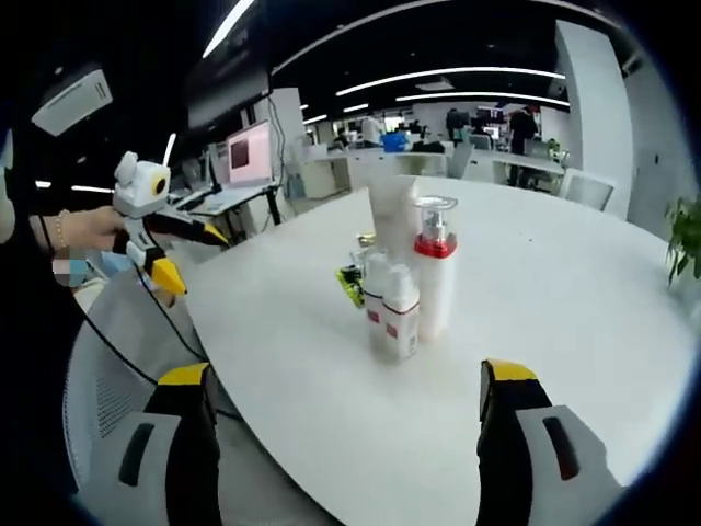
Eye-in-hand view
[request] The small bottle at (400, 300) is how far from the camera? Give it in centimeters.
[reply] 20.1
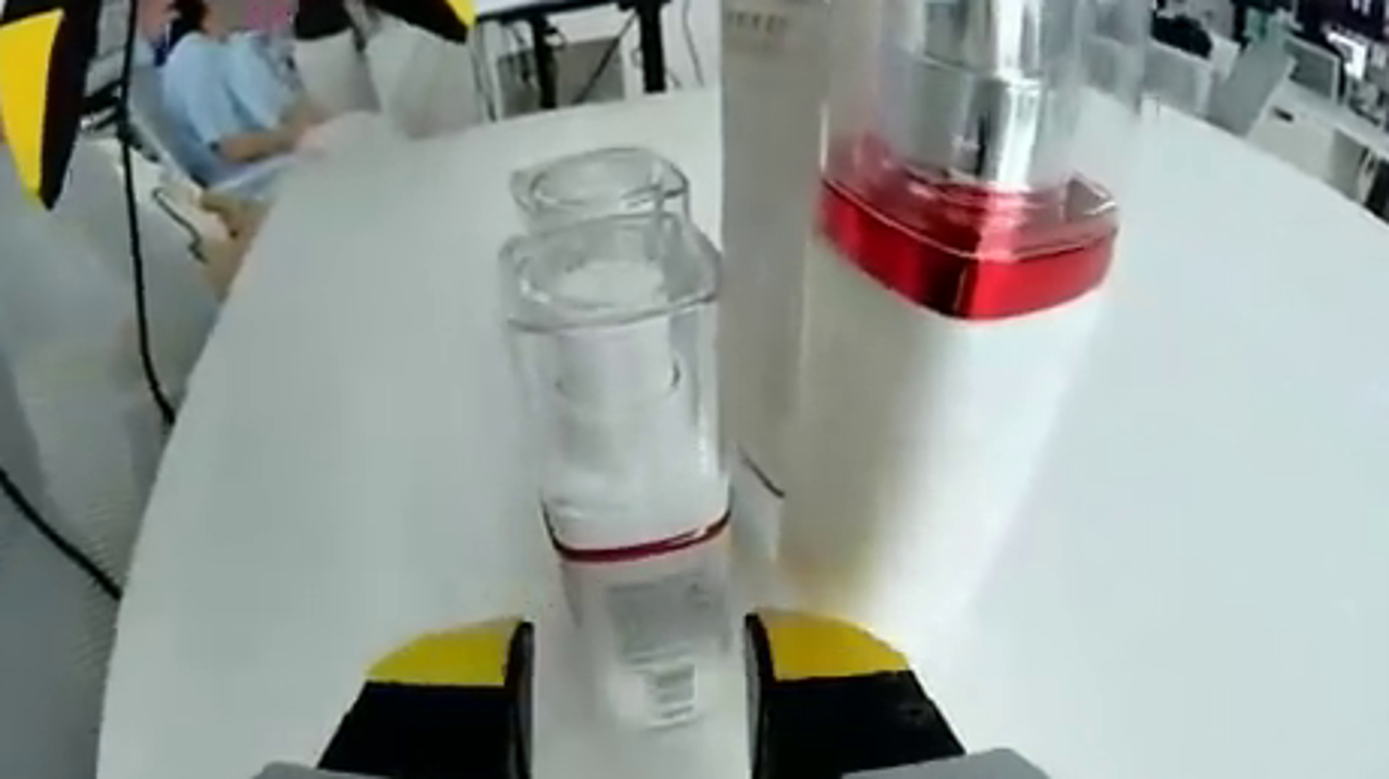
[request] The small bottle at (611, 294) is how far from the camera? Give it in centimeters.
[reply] 8.3
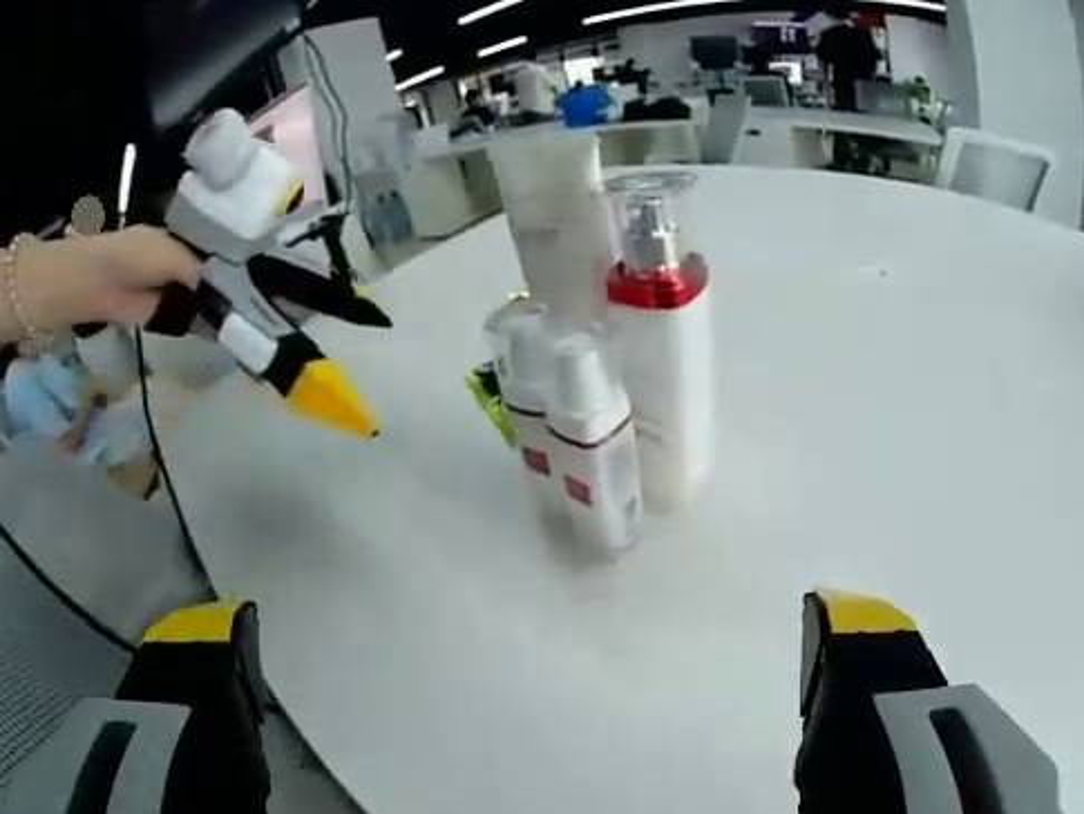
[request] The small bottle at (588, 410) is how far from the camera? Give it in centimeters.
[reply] 17.8
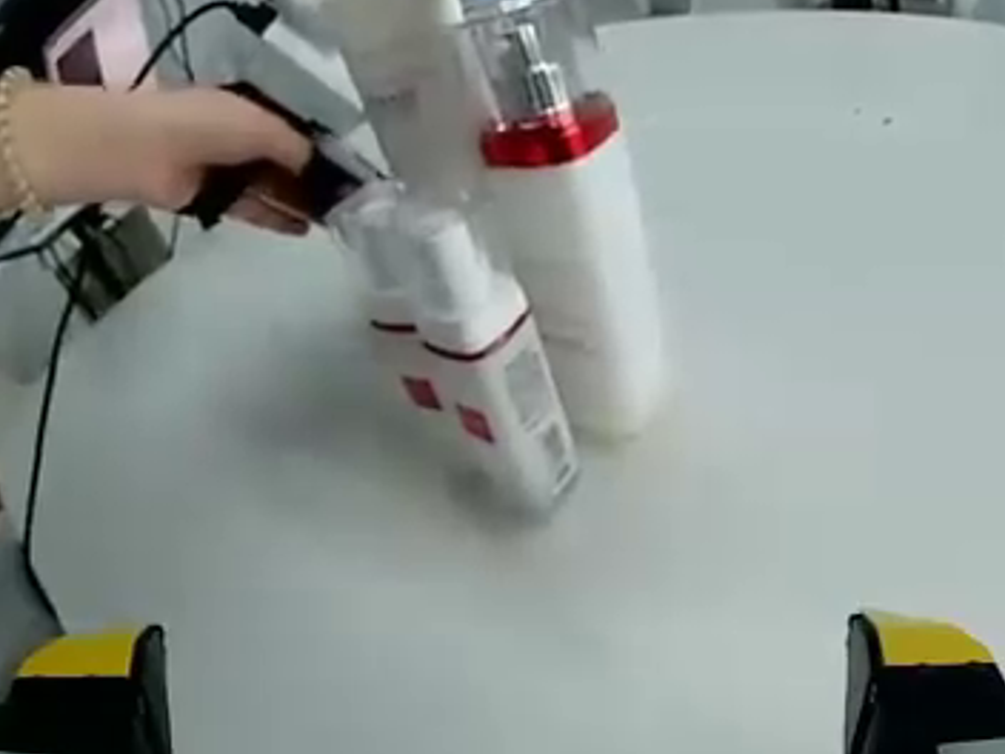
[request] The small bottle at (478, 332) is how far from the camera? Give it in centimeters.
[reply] 17.1
